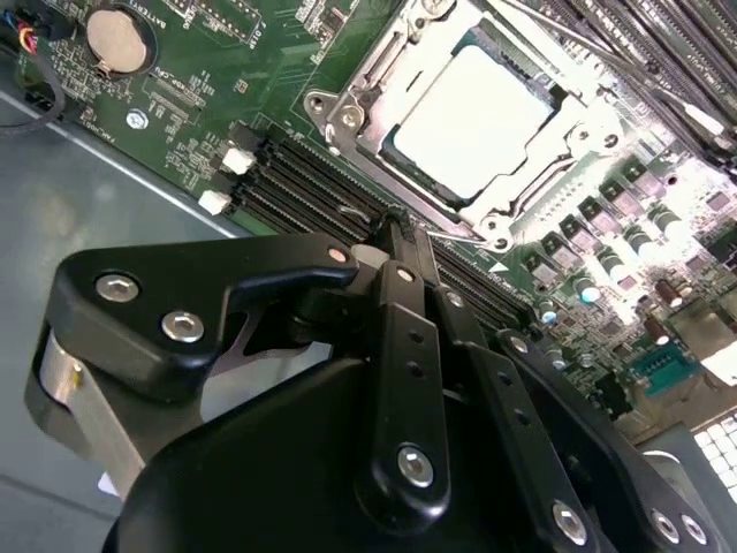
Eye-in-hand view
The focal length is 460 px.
How far is it from the coin battery at [119, 39] over to the green motherboard at [197, 81]?
(a) 3.9 centimetres (b) 5.5 centimetres (c) 7.8 centimetres (d) 2.7 centimetres
(d) 2.7 centimetres
How far is it from the cpu at [466, 121] over to the metal-framed socket at [347, 115]?
(a) 8.9 centimetres (b) 18.5 centimetres (c) 4.3 centimetres
(c) 4.3 centimetres
How far is it from pixel [720, 181] over to pixel [309, 466]?
(a) 63.8 centimetres (b) 19.3 centimetres (c) 35.1 centimetres
(b) 19.3 centimetres
How far is it from pixel [489, 396] over to pixel [202, 181]?
(a) 3.5 centimetres (b) 30.4 centimetres (c) 7.3 centimetres (d) 14.8 centimetres
(d) 14.8 centimetres
How far is it from pixel [499, 195] over to pixel [302, 122]?
(a) 11.7 centimetres (b) 17.1 centimetres (c) 5.5 centimetres (d) 8.0 centimetres
(d) 8.0 centimetres
does the cpu at [466, 121] sit further than 10 centimetres away from the lens
(a) No (b) Yes
(b) Yes
Depth reading at the green motherboard at [197, 81]?
(a) 8.7 centimetres (b) 16.5 centimetres
(b) 16.5 centimetres
Is pixel [489, 396] at a shallower depth than the metal-framed socket at [347, 115]?
(a) Yes (b) No
(a) Yes
